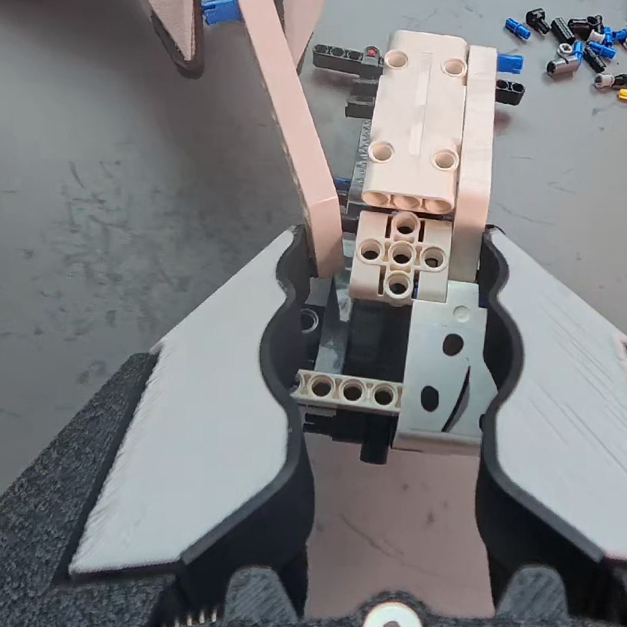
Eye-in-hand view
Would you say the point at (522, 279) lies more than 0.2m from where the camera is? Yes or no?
no

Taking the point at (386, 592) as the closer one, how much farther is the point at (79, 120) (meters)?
0.071

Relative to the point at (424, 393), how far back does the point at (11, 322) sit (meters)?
0.085

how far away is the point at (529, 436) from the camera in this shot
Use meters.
0.074

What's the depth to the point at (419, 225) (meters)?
0.137

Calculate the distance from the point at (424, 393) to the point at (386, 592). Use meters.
0.085

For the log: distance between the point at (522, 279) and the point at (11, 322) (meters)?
0.181

